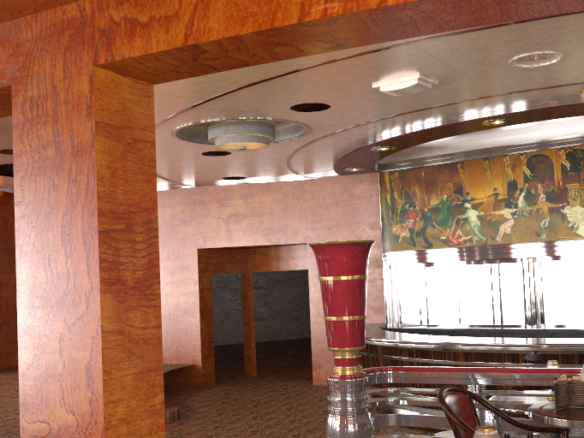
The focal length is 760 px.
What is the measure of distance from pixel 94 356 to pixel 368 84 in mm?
5362

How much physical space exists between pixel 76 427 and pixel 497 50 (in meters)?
4.99

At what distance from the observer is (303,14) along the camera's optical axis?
6.19 ft

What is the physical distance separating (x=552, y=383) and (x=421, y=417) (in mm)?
794

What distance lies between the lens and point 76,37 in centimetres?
223

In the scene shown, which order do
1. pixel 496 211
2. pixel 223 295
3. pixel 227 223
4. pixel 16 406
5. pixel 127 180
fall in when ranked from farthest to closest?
1. pixel 223 295
2. pixel 227 223
3. pixel 496 211
4. pixel 16 406
5. pixel 127 180

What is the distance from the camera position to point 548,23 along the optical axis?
5539mm

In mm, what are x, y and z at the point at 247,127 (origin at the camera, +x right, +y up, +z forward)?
(-514, 1054, 8766)

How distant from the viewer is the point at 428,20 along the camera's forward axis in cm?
191

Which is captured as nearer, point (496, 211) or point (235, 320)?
point (496, 211)

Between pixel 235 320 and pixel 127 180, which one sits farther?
pixel 235 320

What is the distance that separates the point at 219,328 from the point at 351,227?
11.2 meters

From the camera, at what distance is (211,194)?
13.6m

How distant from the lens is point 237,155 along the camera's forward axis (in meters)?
10.7

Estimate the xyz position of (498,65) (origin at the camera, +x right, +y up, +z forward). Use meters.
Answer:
(1.80, 1.33, 6.61)

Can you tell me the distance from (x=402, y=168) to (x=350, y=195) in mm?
1000

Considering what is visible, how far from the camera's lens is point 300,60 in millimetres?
6238

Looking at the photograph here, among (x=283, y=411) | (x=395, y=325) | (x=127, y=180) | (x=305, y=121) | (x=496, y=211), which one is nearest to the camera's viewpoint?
(x=127, y=180)

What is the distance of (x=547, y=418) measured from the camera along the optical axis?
3.52 m

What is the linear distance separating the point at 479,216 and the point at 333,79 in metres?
5.42

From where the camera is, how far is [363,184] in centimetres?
1268

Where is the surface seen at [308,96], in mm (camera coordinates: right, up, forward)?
(164, 1198, 7462)

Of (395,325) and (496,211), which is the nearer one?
(496,211)
